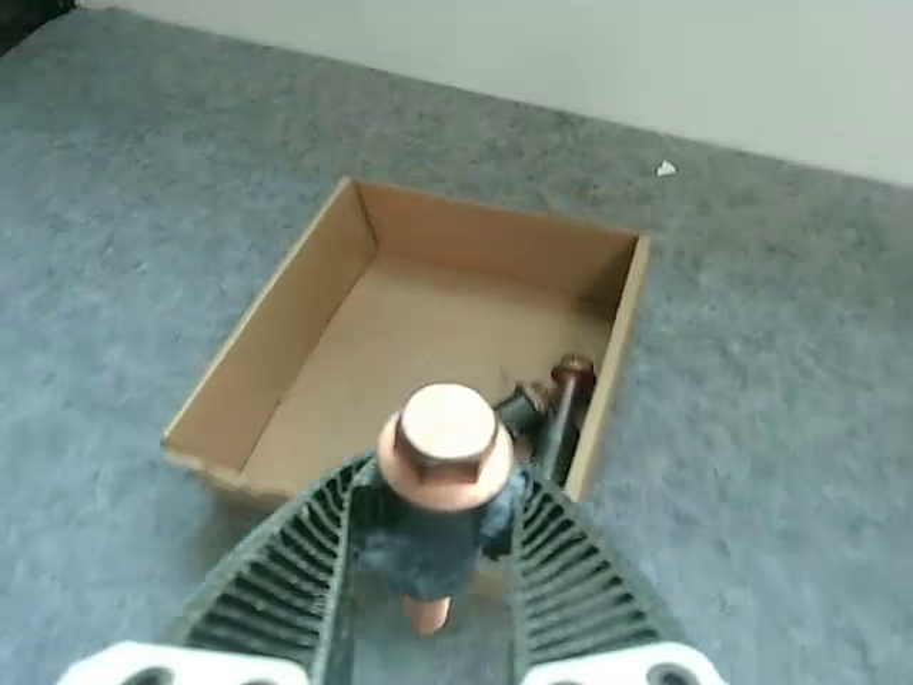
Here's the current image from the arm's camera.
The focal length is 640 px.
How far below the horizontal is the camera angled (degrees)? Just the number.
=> 53
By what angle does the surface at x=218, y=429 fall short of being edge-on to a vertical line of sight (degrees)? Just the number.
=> 1
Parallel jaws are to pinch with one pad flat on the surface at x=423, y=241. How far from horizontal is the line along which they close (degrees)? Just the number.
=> 2
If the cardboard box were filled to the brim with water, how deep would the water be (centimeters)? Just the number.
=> 5
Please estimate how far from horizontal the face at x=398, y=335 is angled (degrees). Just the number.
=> 1
